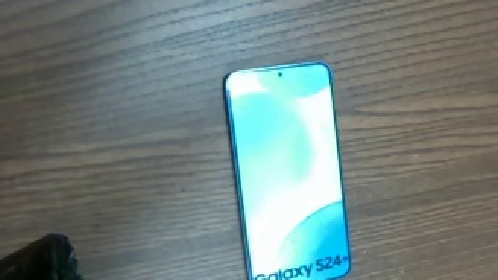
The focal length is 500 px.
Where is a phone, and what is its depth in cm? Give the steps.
Location: (281, 95)
Edge pixels: (236, 186), (340, 174)
Span in pixels = √((340 − 236)² + (186 − 174)²) = 105 px
Actual span ≈ 7.4 cm
Distance from the camera = focal length × actual span / span in pixels = 500 × 7.4 / 105 = 35.2 cm
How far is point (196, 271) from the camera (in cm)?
33.0
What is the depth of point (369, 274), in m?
0.38
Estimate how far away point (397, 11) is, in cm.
37.8
